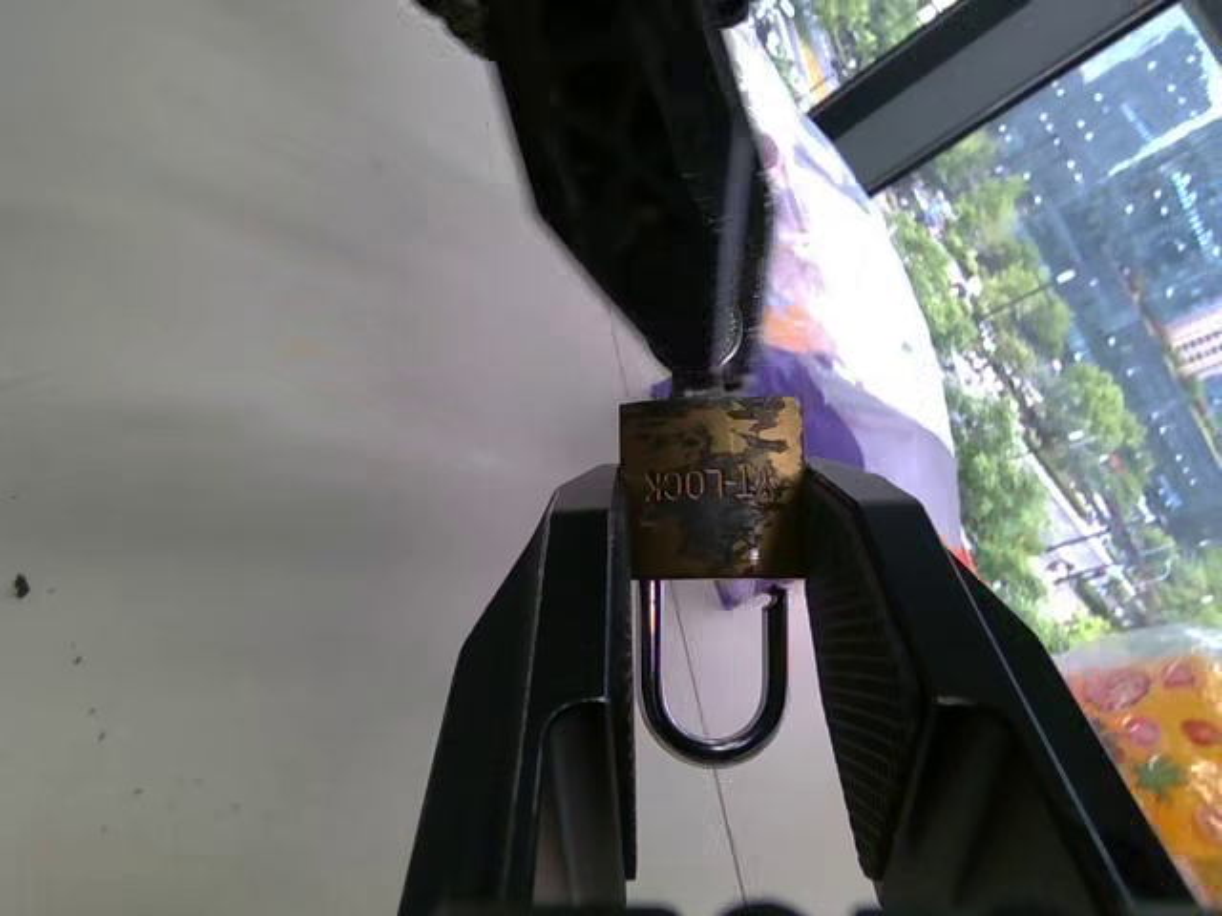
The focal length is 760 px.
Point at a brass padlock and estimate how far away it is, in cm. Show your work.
Pixel: (711, 487)
Edge pixels: (712, 394), (712, 577)
Size in pixels = 577 - 394 = 183 px
Real size ~ 2.3 cm
Depth = focal length * real size / size in pixels = 760 * 2.3 / 183 = 9.6 cm
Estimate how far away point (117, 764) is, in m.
0.15
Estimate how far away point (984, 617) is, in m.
0.07
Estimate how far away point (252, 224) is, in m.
0.25
